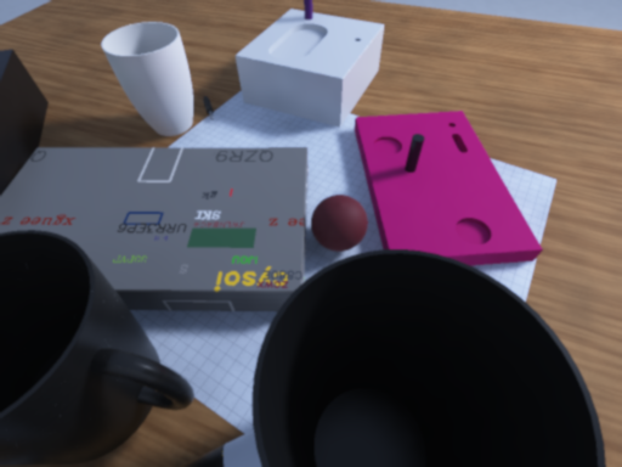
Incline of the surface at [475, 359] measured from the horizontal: 84 degrees
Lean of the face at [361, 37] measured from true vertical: 89 degrees
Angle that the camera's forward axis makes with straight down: 38 degrees
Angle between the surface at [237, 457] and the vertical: 49 degrees
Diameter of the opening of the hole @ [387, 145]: 1.0 inches
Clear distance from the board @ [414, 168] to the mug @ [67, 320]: 5.9 inches
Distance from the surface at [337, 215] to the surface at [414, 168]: 4.0 inches
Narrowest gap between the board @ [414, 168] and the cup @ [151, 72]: 6.4 inches
